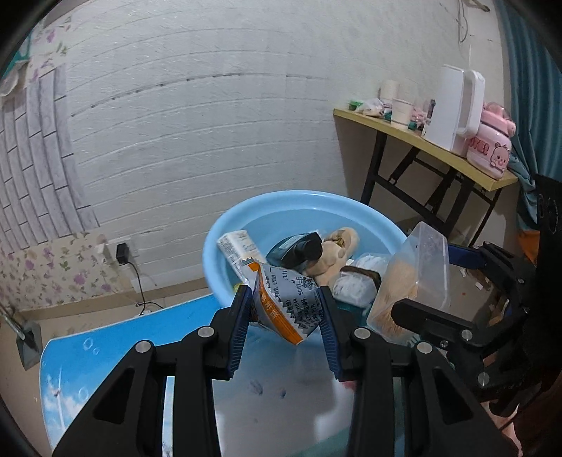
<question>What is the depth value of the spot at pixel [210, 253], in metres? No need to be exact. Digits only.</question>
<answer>0.22</answer>
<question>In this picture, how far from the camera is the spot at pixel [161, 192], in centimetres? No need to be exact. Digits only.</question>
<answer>61</answer>
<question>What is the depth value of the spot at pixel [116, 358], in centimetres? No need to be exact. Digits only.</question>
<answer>18</answer>
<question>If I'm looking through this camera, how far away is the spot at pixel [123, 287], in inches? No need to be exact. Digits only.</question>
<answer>29</answer>
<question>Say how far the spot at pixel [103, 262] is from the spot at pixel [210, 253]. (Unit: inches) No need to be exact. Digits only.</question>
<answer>27</answer>
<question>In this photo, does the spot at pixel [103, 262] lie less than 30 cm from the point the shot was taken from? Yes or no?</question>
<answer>No.</answer>
